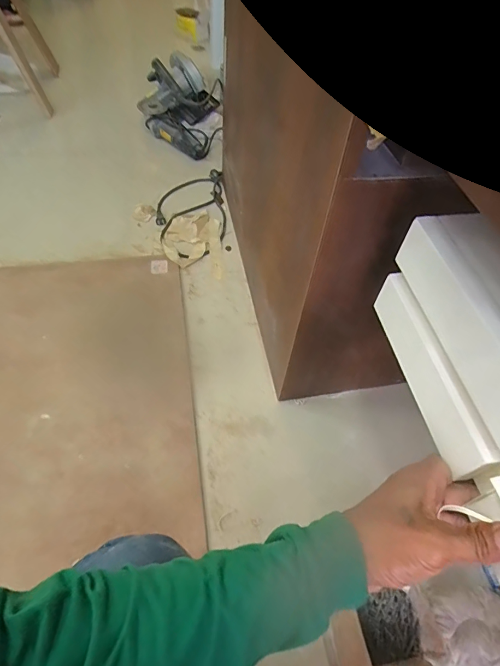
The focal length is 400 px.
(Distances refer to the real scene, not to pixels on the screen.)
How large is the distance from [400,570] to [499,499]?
89 mm

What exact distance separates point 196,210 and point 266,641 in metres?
1.033

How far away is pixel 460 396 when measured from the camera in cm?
32.7

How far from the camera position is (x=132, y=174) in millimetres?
1569

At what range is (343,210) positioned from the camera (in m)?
0.439

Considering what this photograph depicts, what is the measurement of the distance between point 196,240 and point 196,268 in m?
0.093

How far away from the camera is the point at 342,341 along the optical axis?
0.673 meters

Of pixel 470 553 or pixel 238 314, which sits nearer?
pixel 470 553

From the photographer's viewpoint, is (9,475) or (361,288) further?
(9,475)

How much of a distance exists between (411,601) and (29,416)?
72.7 centimetres

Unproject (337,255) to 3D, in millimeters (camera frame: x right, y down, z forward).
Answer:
(111, -98, 498)

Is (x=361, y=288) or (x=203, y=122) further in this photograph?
(x=203, y=122)

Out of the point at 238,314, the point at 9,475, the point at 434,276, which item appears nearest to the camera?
the point at 434,276

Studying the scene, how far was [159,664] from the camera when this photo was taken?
242 millimetres

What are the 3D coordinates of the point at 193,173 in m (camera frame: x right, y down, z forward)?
(-0.182, -0.511, 1.269)

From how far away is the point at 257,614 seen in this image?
0.263 metres

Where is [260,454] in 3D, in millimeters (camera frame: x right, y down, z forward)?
(20, 228, 745)

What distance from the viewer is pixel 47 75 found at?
140.4cm

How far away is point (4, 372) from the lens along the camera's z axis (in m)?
0.811

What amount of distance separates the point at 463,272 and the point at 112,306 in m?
0.779

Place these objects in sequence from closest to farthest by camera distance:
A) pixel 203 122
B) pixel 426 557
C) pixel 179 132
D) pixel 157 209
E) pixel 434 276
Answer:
pixel 426 557 < pixel 434 276 < pixel 157 209 < pixel 179 132 < pixel 203 122

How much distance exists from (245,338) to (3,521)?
554 mm

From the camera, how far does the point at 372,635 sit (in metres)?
0.579
